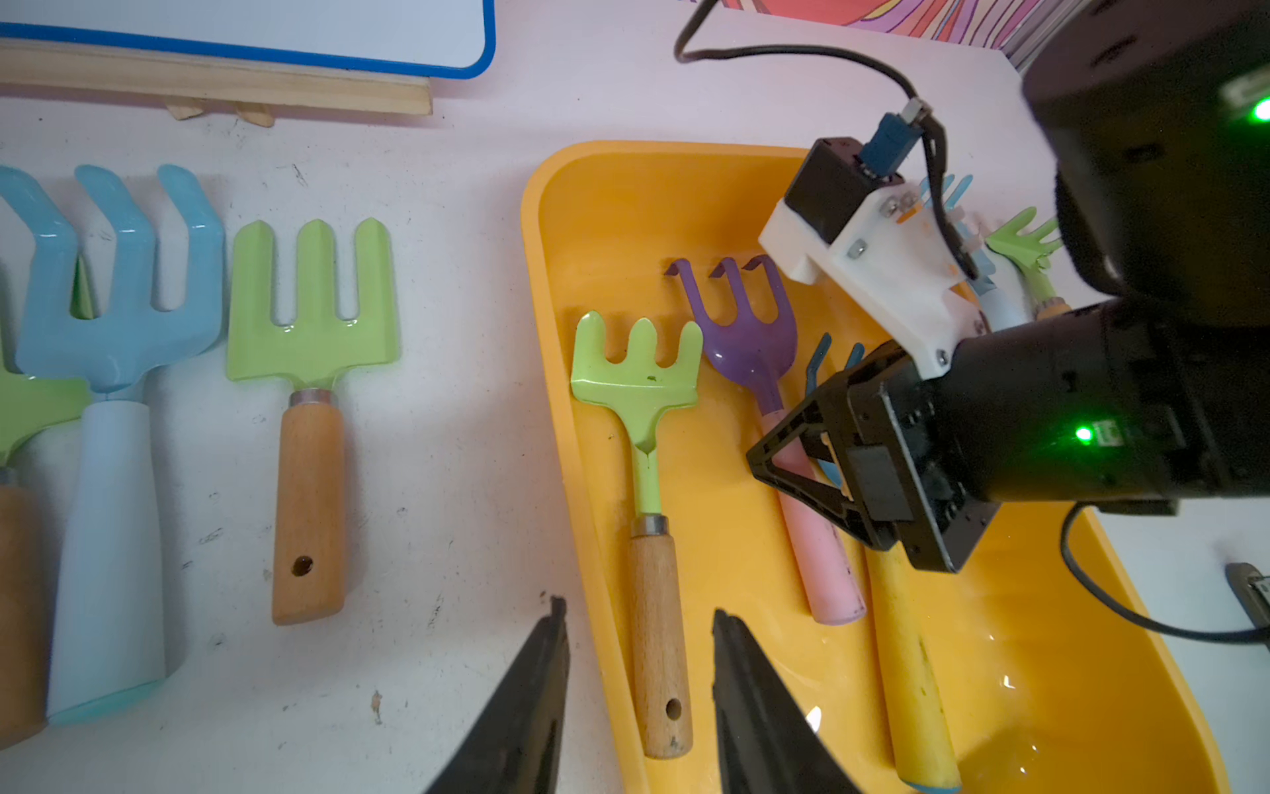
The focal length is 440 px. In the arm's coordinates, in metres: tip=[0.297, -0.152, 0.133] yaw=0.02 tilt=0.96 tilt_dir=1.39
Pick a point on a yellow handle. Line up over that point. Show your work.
Yellow handle: at (915, 709)
Where the gripper would land: (589, 636)
Gap right in the image ≈ 0.167 m
Gap up in the image ≈ -0.032 m
Image right, in the arm's axes = (cos(yaw), sin(yaw)) = (cos(0.02), sin(0.02)) = (1.000, 0.020)
Image up, in the arm's axes = (-sin(yaw), cos(yaw)) = (-0.020, 1.000)
Move = gap right · image right + gap up · image up = 0.167 · (1.000, 0.020) + (-0.032) · (-0.020, 1.000) = (0.168, -0.029) m
New position = tip + move = (0.297, -0.152) + (0.168, -0.029) = (0.465, -0.181) m
Distance to move = √(0.168² + (-0.029)²) = 0.170 m
Lined up already (within 0.02 m)? 0.170 ≥ 0.02, so no
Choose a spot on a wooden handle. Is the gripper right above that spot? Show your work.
Wooden handle: at (306, 533)
Where the gripper would land: (589, 636)
Gap right in the image ≈ -0.102 m
Gap up in the image ≈ 0.033 m
Image right, in the arm's axes = (cos(yaw), sin(yaw)) = (cos(0.02), sin(0.02)) = (1.000, 0.020)
Image up, in the arm's axes = (-sin(yaw), cos(yaw)) = (-0.020, 1.000)
Move = gap right · image right + gap up · image up = -0.102 · (1.000, 0.020) + 0.033 · (-0.020, 1.000) = (-0.103, 0.031) m
New position = tip + move = (0.297, -0.152) + (-0.103, 0.031) = (0.194, -0.121) m
Distance to move = √((-0.103)² + 0.031²) = 0.108 m
Lined up (within 0.02 m)? 0.108 ≥ 0.02, so no
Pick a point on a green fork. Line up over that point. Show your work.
Green fork: at (311, 351)
Where the gripper would land: (589, 636)
Gap right in the image ≈ -0.130 m
Gap up in the image ≈ 0.115 m
Image right, in the arm's axes = (cos(yaw), sin(yaw)) = (cos(0.02), sin(0.02)) = (1.000, 0.020)
Image up, in the arm's axes = (-sin(yaw), cos(yaw)) = (-0.020, 1.000)
Move = gap right · image right + gap up · image up = -0.130 · (1.000, 0.020) + 0.115 · (-0.020, 1.000) = (-0.132, 0.112) m
New position = tip + move = (0.297, -0.152) + (-0.132, 0.112) = (0.165, -0.040) m
Distance to move = √((-0.132)² + 0.112²) = 0.173 m
Lined up already (within 0.02 m)? 0.173 ≥ 0.02, so no
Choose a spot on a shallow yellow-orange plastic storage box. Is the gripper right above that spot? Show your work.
Shallow yellow-orange plastic storage box: at (1069, 704)
Where the gripper would land: (589, 636)
Gap right in the image ≈ 0.256 m
Gap up in the image ≈ -0.033 m
Image right, in the arm's axes = (cos(yaw), sin(yaw)) = (cos(0.02), sin(0.02)) = (1.000, 0.020)
Image up, in the arm's axes = (-sin(yaw), cos(yaw)) = (-0.020, 1.000)
Move = gap right · image right + gap up · image up = 0.256 · (1.000, 0.020) + (-0.033) · (-0.020, 1.000) = (0.257, -0.028) m
New position = tip + move = (0.297, -0.152) + (0.257, -0.028) = (0.554, -0.180) m
Distance to move = √(0.257² + (-0.028)²) = 0.259 m
Lined up (within 0.02 m)? 0.259 ≥ 0.02, so no
